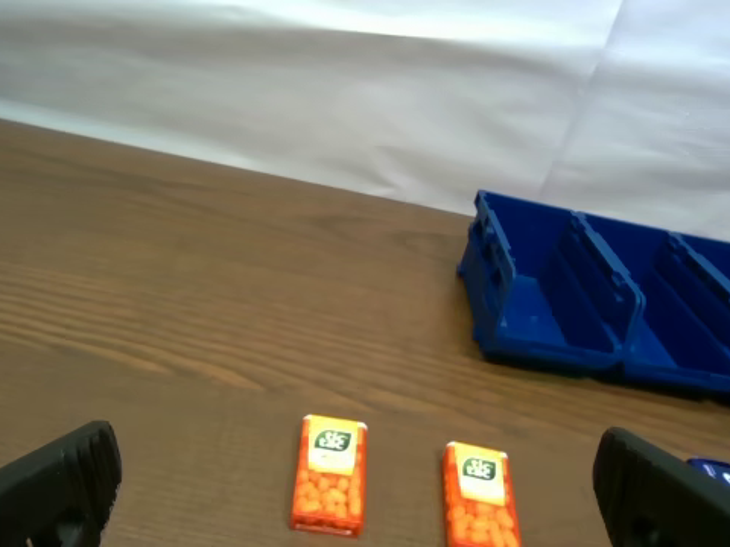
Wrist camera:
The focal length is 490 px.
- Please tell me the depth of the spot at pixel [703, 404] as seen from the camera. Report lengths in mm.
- 397 mm
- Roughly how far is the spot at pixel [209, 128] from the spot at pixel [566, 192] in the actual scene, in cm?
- 42.7 cm
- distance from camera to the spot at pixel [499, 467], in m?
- 0.292 m
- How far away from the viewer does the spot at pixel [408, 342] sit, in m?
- 0.389 m
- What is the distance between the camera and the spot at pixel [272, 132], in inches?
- 22.4 in
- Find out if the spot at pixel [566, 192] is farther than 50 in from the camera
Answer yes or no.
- no
